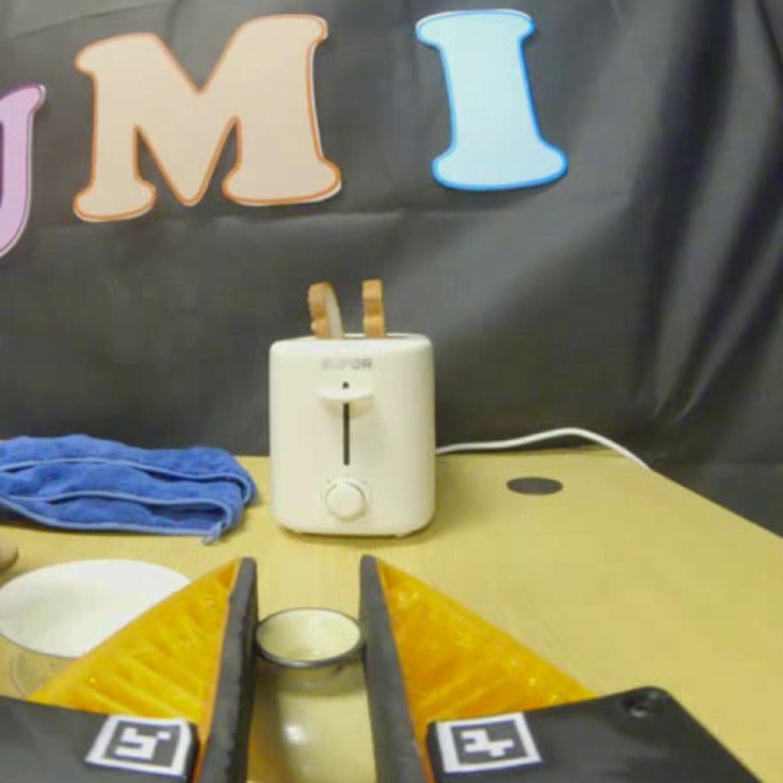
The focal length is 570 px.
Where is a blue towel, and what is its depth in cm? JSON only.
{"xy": [79, 483], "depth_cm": 47.2}
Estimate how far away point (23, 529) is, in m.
0.42
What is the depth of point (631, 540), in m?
0.37
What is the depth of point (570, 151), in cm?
67.7
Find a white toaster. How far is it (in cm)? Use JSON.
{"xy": [355, 425], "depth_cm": 42.3}
